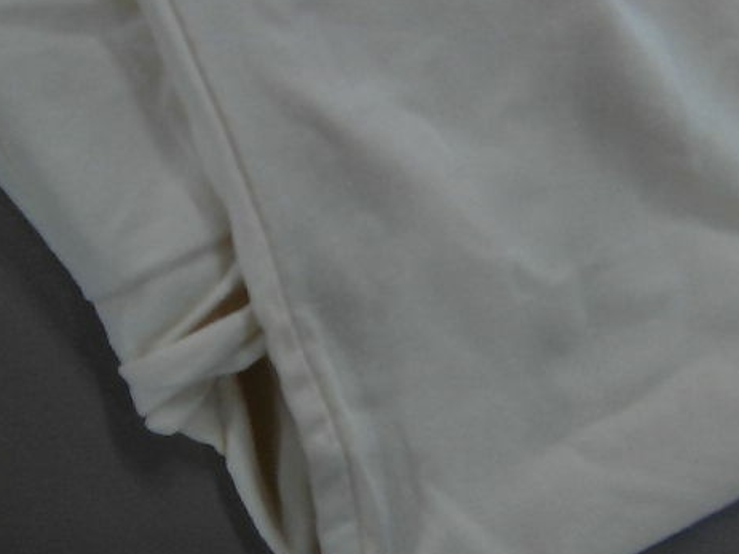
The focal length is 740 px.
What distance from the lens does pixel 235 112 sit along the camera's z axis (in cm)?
12.5

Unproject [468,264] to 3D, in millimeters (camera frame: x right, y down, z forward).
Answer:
(20, -3, 150)

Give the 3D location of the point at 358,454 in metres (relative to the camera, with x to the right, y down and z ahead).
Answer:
(-0.002, 0.034, 0.142)

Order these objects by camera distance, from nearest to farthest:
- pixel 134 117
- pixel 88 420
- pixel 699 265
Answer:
pixel 134 117 < pixel 88 420 < pixel 699 265

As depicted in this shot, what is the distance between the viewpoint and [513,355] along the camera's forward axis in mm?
159

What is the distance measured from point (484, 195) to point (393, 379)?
4.1cm

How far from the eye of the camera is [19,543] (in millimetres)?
146

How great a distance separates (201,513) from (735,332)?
12.6cm

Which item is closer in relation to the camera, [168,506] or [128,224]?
[128,224]

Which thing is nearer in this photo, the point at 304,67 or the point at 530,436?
the point at 304,67

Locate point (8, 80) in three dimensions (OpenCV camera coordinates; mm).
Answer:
(-59, -32, 121)

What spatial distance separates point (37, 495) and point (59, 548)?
12 millimetres

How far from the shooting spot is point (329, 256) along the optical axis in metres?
0.135

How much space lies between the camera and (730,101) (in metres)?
0.168

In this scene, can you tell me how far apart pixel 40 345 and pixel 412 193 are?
7.9 cm

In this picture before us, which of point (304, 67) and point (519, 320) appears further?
point (519, 320)

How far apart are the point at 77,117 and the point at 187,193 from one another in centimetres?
2.2

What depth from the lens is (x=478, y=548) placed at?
156 mm

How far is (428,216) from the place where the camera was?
14.3cm

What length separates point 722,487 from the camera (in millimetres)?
169

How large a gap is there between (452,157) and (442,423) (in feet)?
0.178

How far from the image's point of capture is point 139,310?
5.13 inches

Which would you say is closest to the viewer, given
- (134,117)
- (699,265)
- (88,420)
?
(134,117)
